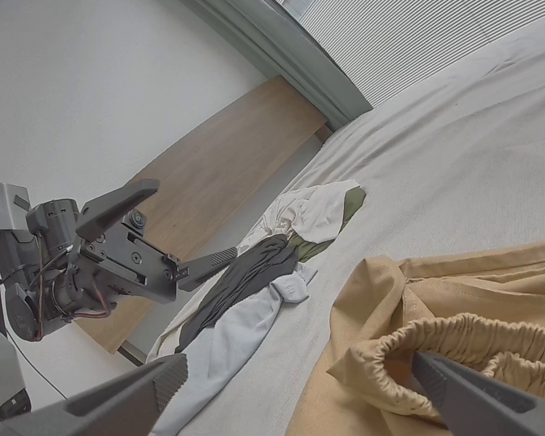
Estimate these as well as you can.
Q: what is distance of the spot at (316, 72) to the camera
A: 1.14 m.
Q: depth check: the spot at (399, 80) beyond the spot at (392, 166)? Answer yes or no.
A: Yes.
Q: What's the z-distance of the spot at (475, 84) from the camera?
A: 0.38 m.
Q: What's the camera's distance to the spot at (200, 120)?
A: 1.13 m.
Q: Under 3 m from the camera, the spot at (158, 56)? Answer yes or no.
A: Yes.
Q: Estimate how far from the lens the spot at (259, 127) is.
A: 1.15 m.
